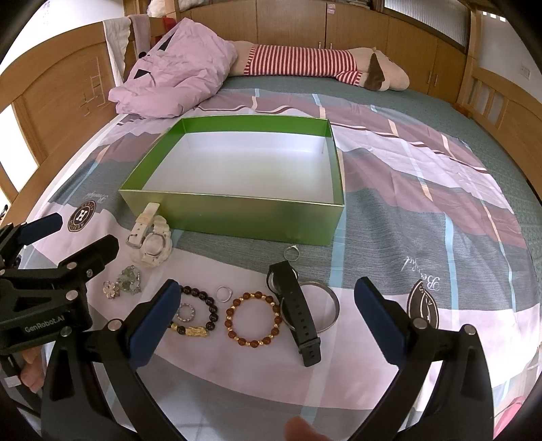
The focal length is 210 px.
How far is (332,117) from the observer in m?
0.478

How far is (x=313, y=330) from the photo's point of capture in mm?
165

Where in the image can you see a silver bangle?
(330, 307)

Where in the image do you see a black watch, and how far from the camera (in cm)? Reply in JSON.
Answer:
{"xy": [298, 312], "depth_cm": 17.3}

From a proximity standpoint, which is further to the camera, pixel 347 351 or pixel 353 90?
pixel 353 90

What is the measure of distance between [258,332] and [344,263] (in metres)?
0.125

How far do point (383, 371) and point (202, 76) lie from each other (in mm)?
836

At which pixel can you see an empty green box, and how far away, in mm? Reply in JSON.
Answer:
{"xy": [237, 217], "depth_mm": 226}

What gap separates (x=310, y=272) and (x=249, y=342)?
0.101 m

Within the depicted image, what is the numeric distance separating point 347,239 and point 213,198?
16.9cm

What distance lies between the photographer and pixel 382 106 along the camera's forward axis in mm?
591

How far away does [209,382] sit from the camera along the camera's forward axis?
0.151 meters

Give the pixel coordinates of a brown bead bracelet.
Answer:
(254, 319)

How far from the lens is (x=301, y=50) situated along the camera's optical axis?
75.3 cm

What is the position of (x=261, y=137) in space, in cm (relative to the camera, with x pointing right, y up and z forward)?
(-1.2, 15.1, 35.9)

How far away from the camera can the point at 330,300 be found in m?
0.204

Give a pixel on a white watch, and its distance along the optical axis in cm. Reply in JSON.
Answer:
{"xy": [151, 239], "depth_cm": 23.5}

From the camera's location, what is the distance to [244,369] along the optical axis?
162 mm

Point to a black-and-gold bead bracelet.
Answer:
(200, 315)

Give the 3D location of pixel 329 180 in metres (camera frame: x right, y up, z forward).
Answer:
(0.099, 0.065, 0.320)

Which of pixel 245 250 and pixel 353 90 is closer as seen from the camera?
pixel 245 250

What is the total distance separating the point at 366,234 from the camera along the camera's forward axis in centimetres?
25.4

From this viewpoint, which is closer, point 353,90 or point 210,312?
point 210,312
